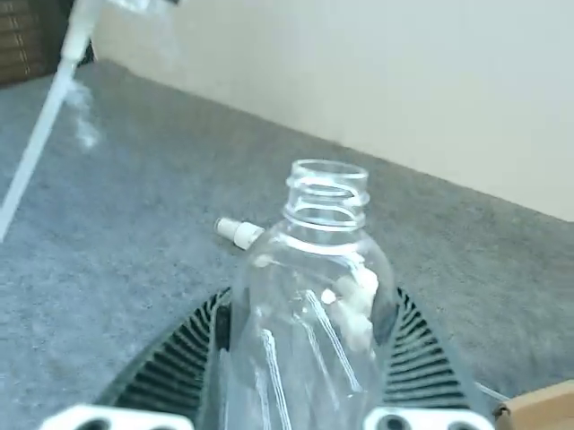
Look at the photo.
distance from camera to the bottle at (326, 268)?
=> 103 millimetres
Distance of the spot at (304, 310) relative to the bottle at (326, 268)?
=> 12 millimetres
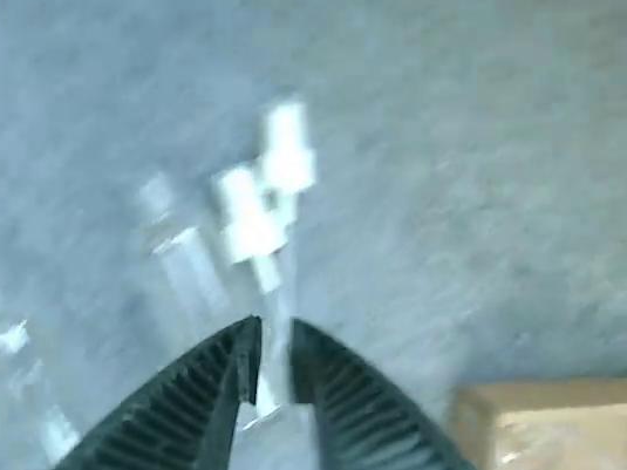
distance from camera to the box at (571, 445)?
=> 269 millimetres
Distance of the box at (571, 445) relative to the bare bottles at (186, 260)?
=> 212 millimetres
